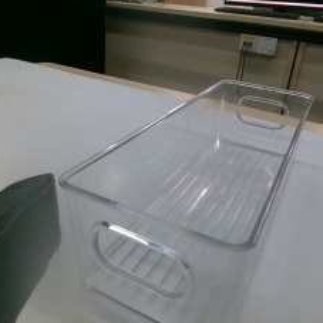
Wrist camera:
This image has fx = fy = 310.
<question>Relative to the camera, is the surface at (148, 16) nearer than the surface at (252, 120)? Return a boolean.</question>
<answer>False</answer>
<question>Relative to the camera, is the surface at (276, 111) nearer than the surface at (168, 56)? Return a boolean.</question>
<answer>True</answer>
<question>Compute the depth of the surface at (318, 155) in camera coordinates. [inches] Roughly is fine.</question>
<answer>14</answer>
